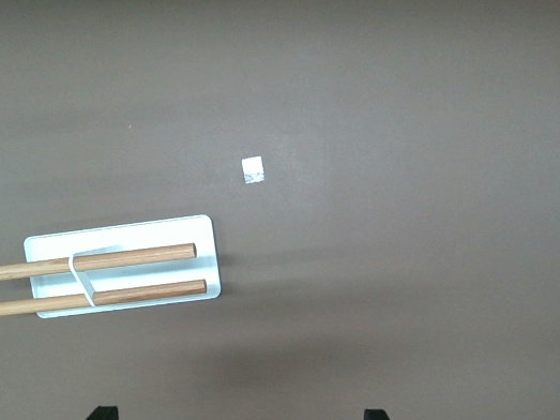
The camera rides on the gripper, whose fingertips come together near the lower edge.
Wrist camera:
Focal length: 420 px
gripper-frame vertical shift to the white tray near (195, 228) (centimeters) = up 6.9
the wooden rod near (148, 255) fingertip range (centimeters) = 26.5
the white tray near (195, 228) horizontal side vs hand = left
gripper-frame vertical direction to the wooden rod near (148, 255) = up
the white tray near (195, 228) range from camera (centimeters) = 52.4
